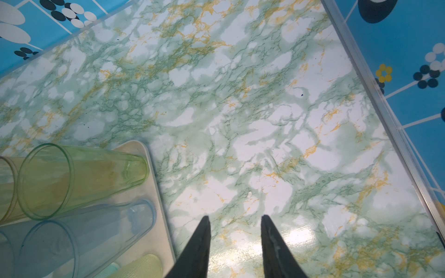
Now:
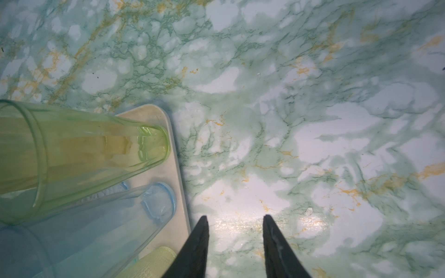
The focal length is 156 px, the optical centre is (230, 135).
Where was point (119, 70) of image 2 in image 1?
[106, 119]
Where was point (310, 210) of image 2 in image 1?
[250, 193]
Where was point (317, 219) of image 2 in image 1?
[255, 198]
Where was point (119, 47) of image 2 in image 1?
[106, 103]
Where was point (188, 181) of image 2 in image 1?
[165, 193]
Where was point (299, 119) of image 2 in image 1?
[234, 134]
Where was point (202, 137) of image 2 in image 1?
[173, 158]
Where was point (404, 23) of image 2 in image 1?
[279, 74]
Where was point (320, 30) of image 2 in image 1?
[237, 81]
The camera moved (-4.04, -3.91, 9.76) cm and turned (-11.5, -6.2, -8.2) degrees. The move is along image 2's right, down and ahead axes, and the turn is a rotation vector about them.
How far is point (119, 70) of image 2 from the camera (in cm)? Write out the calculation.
Same point in image 1: (106, 119)
Lens distortion: small
Without the rotation = (106, 119) rotated by (11.5, 6.2, 8.2) degrees = (132, 73)
Shift in x = 132 - 119 = 13 px
Pixels from centre = 132 - 230 = -98 px
Depth = (focal length * move right - pixels from centre * move ahead) / shift = (156 * (-4.04) - (-98) * 9.76) / 13 = (-630.24 - (-956.48)) / 13 = 326.24 / 13 = 25.1 cm
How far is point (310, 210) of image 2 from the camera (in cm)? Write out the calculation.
Same point in image 1: (250, 193)
Lens distortion: small, but non-square pixels can throw off triangulation
Depth ~ 18.8 cm
